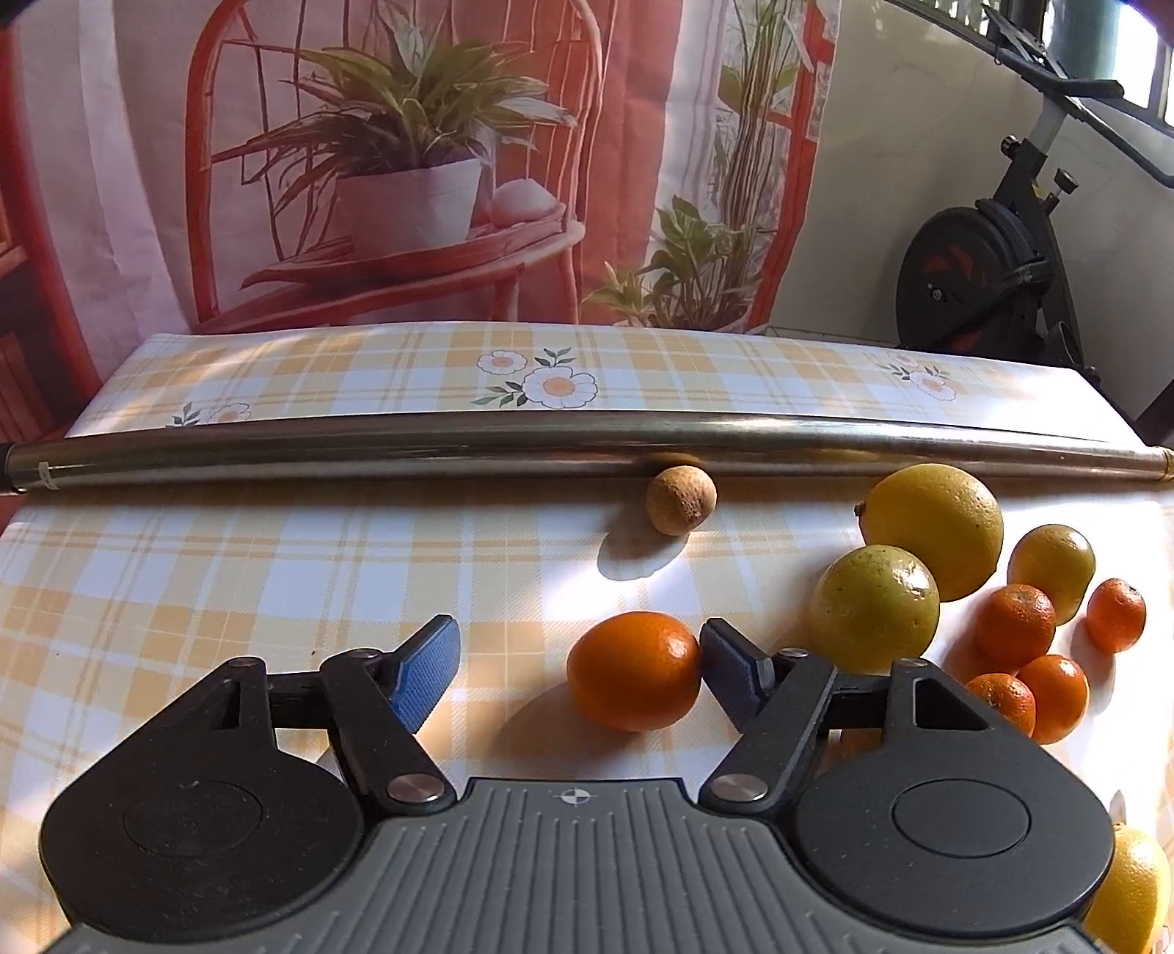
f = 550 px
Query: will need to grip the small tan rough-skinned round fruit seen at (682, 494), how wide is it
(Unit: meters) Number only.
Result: 0.028
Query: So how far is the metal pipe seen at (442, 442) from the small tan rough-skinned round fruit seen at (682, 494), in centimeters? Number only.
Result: 9.4
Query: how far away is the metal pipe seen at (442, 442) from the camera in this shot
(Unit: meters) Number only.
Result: 0.210
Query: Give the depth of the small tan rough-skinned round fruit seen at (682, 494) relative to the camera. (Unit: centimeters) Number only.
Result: 20.0
